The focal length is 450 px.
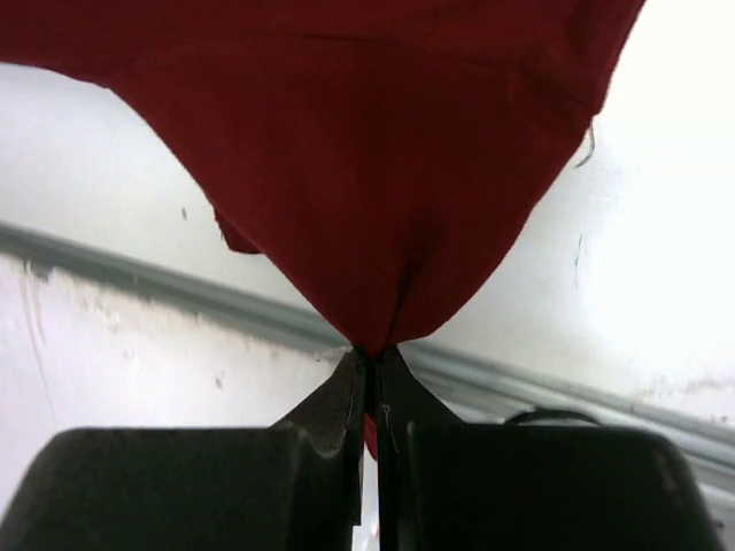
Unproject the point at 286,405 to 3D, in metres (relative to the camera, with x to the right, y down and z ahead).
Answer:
(-0.054, 0.080, 0.283)

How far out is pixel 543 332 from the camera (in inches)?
8.65

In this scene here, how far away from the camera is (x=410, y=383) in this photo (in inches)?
4.05

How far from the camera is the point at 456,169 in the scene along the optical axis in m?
0.188

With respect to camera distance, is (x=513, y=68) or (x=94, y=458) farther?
(x=513, y=68)

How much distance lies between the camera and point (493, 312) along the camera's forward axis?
0.224 meters

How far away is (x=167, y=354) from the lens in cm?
29.8

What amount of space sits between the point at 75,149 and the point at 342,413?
265 mm

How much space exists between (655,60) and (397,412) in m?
0.167

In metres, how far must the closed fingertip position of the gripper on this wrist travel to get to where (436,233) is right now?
0.064

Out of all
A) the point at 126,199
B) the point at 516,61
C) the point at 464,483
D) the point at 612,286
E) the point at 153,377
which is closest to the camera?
the point at 464,483

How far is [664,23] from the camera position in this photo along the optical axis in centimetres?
16.1

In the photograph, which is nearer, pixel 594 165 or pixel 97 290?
pixel 594 165

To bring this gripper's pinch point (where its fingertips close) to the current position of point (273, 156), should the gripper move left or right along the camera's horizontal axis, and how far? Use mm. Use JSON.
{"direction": "left", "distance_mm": 41}

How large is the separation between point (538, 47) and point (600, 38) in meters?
0.022

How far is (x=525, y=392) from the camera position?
234 mm

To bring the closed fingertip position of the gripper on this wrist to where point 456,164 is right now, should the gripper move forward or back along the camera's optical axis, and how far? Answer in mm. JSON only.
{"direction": "forward", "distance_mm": 39}

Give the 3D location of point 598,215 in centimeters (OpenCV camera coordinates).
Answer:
(9.7, -2.7, 19.2)

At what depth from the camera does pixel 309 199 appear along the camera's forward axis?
19.7 centimetres

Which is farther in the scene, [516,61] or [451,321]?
[451,321]

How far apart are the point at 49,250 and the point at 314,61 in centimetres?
23.5

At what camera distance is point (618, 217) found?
0.190 meters

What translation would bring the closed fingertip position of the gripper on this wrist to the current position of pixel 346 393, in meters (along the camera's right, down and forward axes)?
(-0.004, 0.001, -0.052)

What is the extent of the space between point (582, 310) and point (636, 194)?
0.057 meters

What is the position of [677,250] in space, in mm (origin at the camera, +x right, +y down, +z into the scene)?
(128, -12, 188)

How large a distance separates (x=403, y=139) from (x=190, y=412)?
0.240 metres

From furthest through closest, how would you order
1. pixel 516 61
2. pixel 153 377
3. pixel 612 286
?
1. pixel 153 377
2. pixel 612 286
3. pixel 516 61
